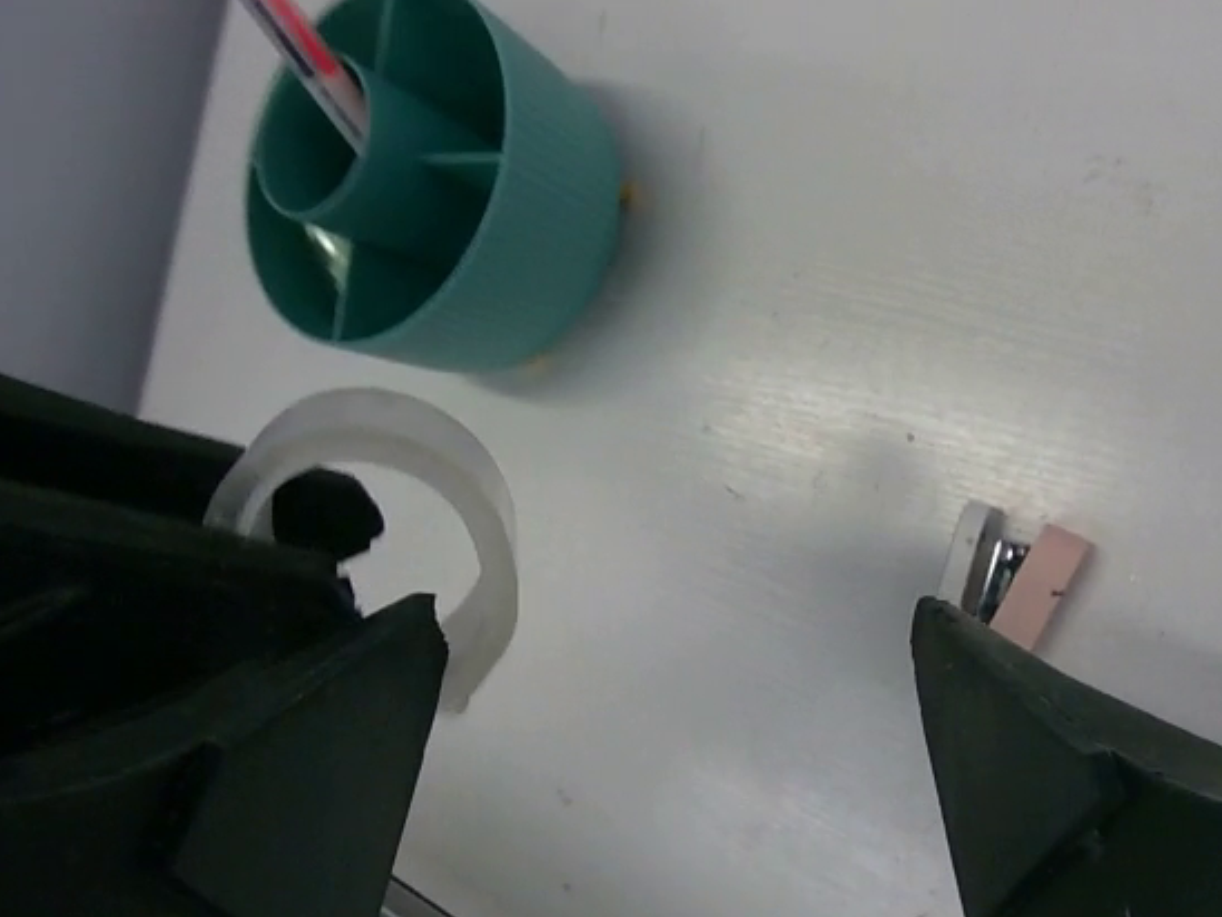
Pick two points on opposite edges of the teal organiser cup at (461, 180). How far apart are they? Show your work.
Actual size: about 14.3 cm
Edge pixels: (258, 135), (619, 215)
Size in the image = sqrt((619 - 258)^2 + (215 - 135)^2) = 370 px
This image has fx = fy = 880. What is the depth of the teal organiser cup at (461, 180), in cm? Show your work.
Distance = focal length * actual size / size in the image = 880 * 14.3 / 370 = 34.0 cm
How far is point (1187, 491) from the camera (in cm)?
28.9
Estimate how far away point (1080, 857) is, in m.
0.082
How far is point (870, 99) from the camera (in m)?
0.347
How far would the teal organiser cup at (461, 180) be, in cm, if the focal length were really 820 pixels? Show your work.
Distance = focal length * actual size / size in the image = 820 * 14.3 / 370 = 31.7 cm
